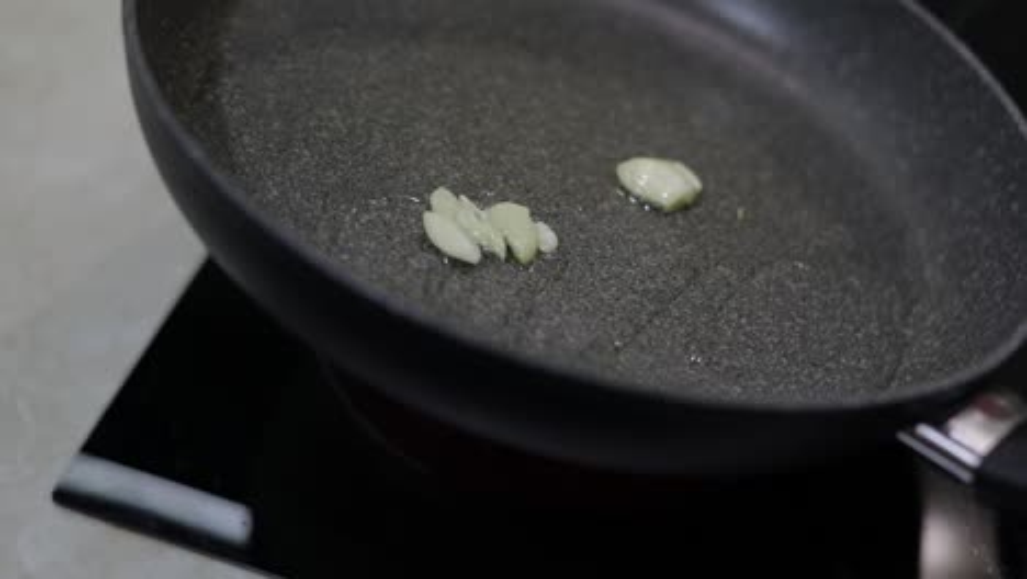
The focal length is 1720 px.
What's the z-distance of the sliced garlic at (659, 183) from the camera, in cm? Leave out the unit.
48.7
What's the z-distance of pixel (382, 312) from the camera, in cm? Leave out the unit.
35.2
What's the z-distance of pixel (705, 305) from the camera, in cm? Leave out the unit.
45.8
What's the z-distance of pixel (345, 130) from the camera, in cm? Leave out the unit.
46.8
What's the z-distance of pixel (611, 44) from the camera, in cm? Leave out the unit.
54.4
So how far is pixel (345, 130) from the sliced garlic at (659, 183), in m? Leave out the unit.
0.090
